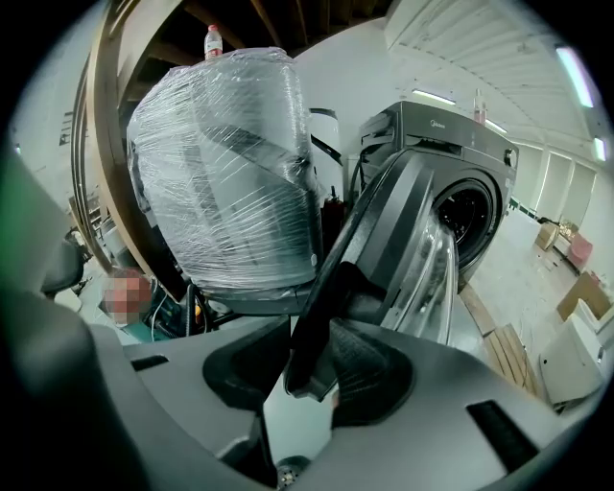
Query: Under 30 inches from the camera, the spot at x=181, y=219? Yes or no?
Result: Yes
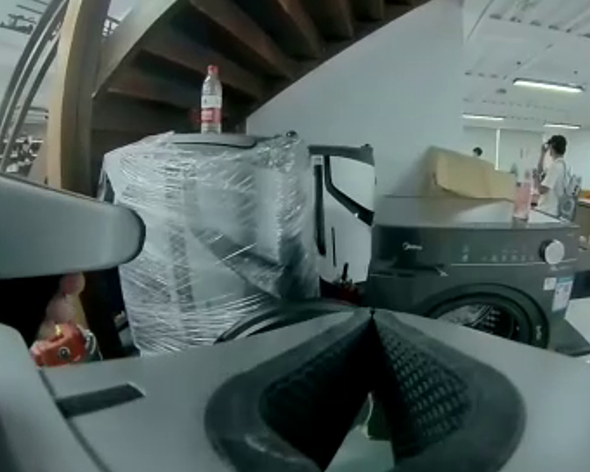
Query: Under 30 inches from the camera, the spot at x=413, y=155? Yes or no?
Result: No
